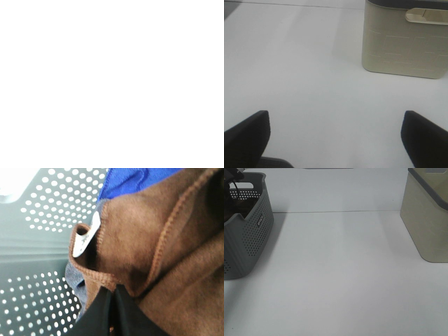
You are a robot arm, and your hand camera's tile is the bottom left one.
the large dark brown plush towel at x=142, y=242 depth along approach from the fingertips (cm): 2.5
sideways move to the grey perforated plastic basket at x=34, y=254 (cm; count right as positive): -9.7
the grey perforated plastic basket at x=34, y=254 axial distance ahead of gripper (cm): 11.9
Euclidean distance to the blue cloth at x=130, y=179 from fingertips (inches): 5.5
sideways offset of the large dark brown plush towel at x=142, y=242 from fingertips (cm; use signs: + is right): 2.3
